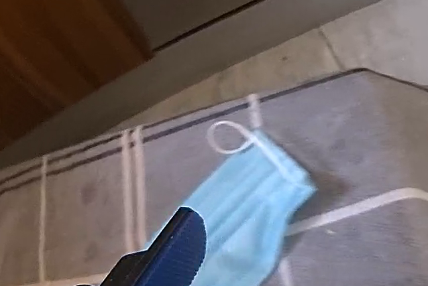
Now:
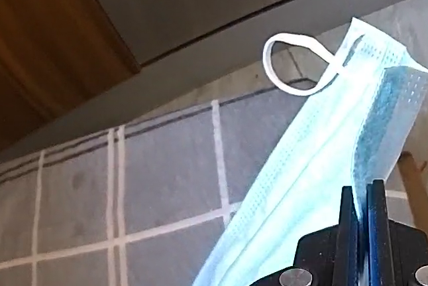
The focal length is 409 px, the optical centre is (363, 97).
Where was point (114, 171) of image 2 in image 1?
[132, 183]
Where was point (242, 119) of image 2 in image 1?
[288, 118]
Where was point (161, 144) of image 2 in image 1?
[187, 149]
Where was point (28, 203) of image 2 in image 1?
[31, 218]
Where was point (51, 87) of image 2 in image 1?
[54, 78]
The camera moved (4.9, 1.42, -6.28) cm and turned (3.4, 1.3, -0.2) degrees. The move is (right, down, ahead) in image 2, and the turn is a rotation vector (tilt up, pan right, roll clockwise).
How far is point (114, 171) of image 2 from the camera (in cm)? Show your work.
Same point in image 1: (132, 183)
Lens distortion: too large to triangulate
Depth by eye ~ 35.6 cm
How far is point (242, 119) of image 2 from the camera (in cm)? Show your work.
Same point in image 1: (288, 118)
Lens distortion: too large to triangulate
Depth by eye ~ 37.7 cm
